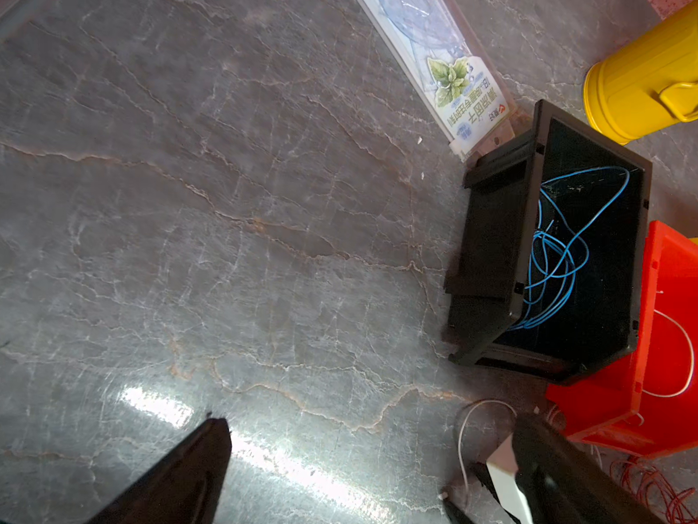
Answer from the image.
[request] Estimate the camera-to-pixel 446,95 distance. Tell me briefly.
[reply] Its depth is about 26.0 cm.
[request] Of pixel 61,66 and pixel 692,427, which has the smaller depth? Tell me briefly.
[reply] Pixel 61,66 is closer.
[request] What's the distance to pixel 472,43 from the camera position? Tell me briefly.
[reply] That's 27.4 cm.
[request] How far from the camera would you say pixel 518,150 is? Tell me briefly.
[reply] Around 20.2 cm.
